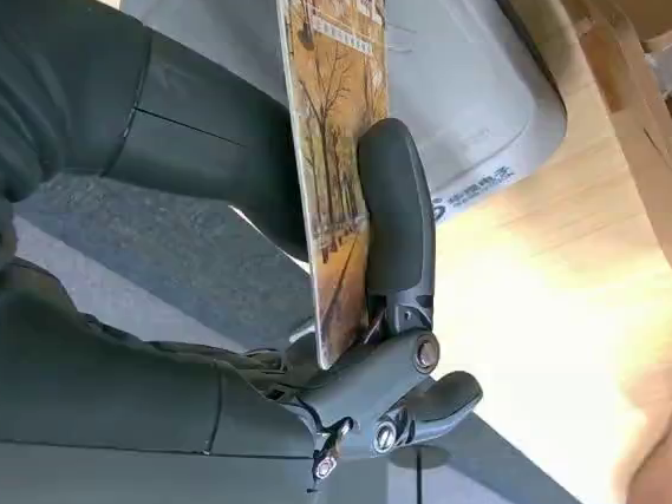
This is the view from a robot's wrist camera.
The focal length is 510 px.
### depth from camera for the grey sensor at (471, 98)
Around 14.9 cm.

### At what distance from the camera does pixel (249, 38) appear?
The depth is 14.9 cm.

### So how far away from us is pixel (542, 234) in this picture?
The depth is 22.6 cm.

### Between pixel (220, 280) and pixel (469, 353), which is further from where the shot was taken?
That's pixel (220, 280).

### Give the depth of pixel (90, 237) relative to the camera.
135.4 cm, roughly.

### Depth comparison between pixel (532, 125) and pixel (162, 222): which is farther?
It's pixel (162, 222).

